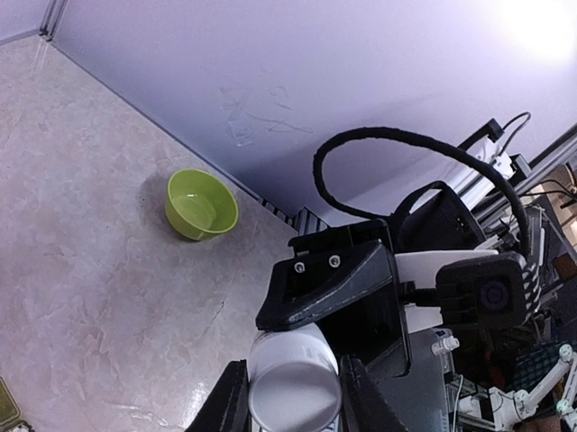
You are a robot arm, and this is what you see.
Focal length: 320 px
I want to know how far the surface at (415, 177) is from the surface at (540, 76). Answer: Estimated: 350 mm.
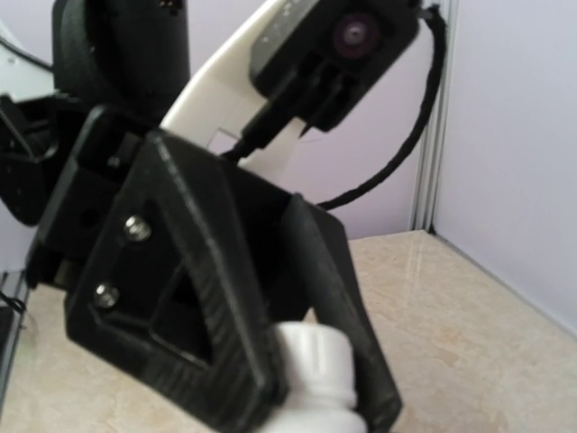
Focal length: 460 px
I want to know how far the surface at (365, 72) is from the surface at (88, 94). Answer: Estimated: 123 mm.
